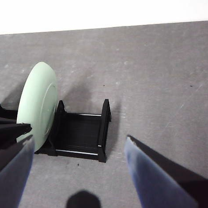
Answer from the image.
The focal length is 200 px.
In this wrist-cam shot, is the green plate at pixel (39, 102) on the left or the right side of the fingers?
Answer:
Left.
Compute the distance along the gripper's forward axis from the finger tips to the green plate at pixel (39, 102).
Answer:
0.220 m.
